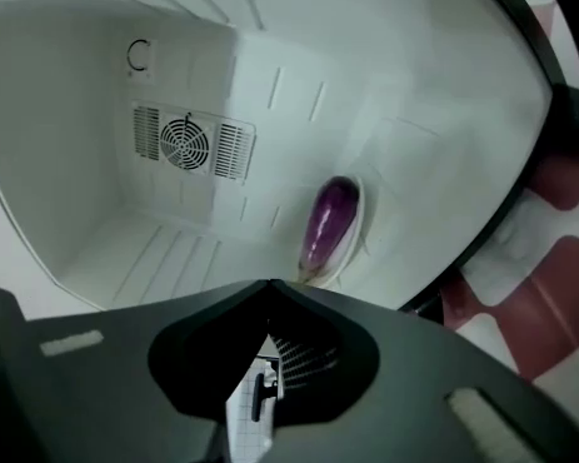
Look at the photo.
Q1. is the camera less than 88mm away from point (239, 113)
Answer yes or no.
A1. No.

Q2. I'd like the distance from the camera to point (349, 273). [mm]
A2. 245mm.

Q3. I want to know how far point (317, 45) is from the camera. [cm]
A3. 15.9cm.

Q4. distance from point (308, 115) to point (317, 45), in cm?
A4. 9.2cm.

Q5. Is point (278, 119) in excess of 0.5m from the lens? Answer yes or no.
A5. No.

